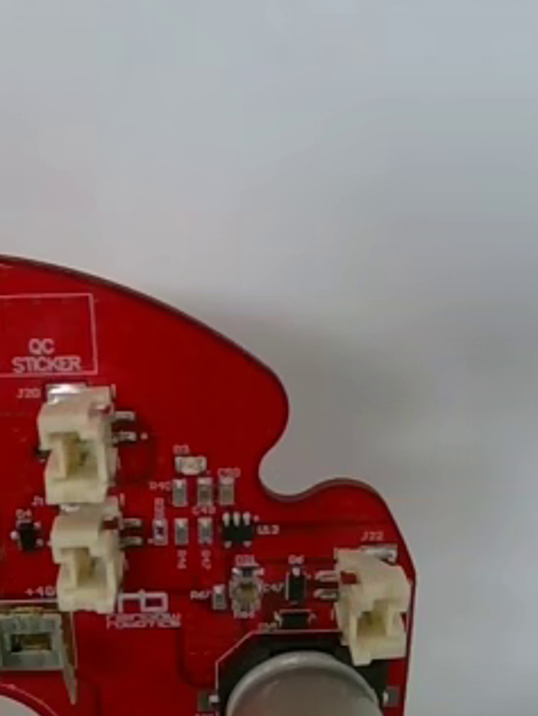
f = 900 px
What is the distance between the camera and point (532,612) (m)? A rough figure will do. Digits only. 0.14
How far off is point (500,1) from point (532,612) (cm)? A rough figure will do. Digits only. 9
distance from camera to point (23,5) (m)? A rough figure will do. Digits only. 0.11
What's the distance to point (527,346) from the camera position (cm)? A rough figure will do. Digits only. 13
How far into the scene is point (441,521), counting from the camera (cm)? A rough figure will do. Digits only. 13
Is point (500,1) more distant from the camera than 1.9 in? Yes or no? Yes
